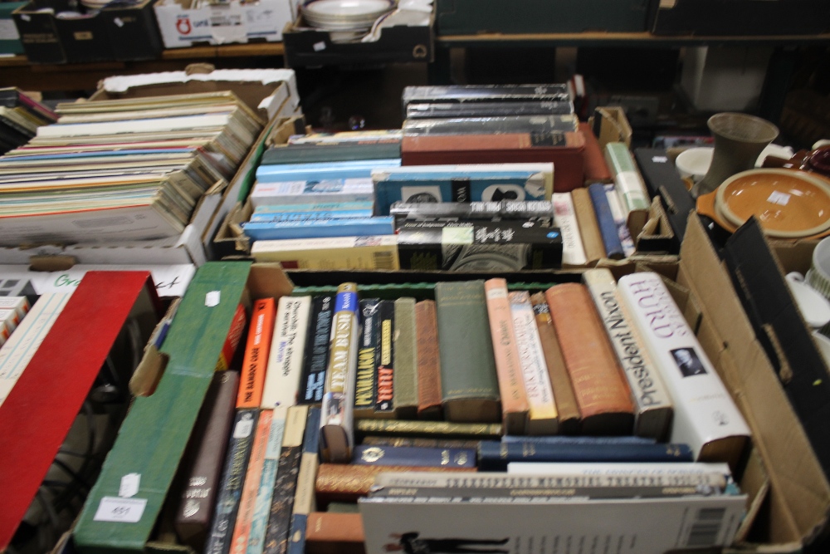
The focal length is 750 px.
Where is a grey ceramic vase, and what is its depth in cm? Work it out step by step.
Pixel: (734, 147)
Edge pixels: (695, 195), (758, 117)
Apparent size = sqrt((758 - 695)^2 + (195 - 117)^2) = 100 px
True size: about 13.4 cm
Distance = focal length * true size / apparent size = 750 * 13.4 / 100 = 100.5 cm
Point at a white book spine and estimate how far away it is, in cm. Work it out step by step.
Pixel: (682, 367)
Edge pixels: (634, 274), (730, 458)
Apparent size = sqrt((730 - 634)^2 + (458 - 274)^2) = 208 px
True size: about 22.0 cm
Distance = focal length * true size / apparent size = 750 * 22.0 / 208 = 79.3 cm
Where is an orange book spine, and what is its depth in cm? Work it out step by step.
Pixel: (507, 358)
Edge pixels: (494, 278), (519, 433)
Apparent size = sqrt((519 - 494)^2 + (433 - 278)^2) = 157 px
True size: about 17.5 cm
Distance = focal length * true size / apparent size = 750 * 17.5 / 157 = 83.6 cm
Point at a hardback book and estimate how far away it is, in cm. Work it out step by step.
Pixel: (576, 453)
Edge pixels: (478, 453), (690, 452)
Apparent size = sqrt((690 - 478)^2 + (453 - 452)^2) = 212 px
True size: about 22.0 cm
Distance = focal length * true size / apparent size = 750 * 22.0 / 212 = 77.8 cm
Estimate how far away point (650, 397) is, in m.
0.78
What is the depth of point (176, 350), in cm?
87.6
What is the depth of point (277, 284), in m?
0.99
